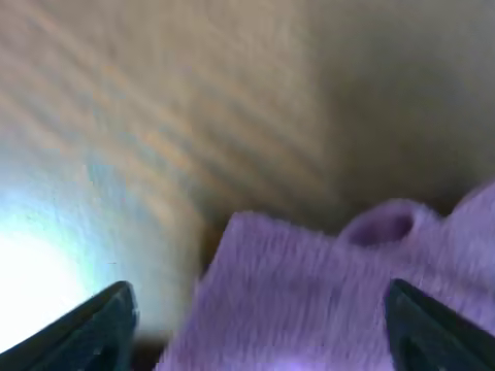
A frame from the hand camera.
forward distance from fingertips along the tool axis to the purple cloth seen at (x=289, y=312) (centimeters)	1.8
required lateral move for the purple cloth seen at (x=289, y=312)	right
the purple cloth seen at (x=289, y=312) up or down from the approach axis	down
